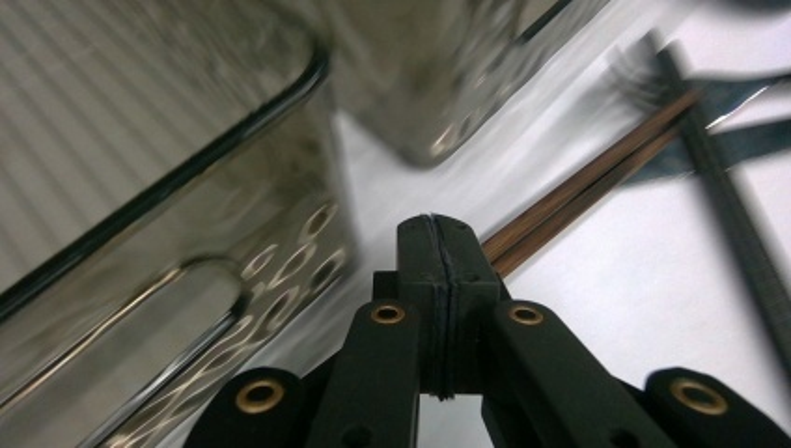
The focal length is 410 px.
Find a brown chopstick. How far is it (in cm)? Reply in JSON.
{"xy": [536, 226], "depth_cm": 13.3}
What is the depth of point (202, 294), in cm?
12.4
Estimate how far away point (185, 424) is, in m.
0.11
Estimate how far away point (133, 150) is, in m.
0.15
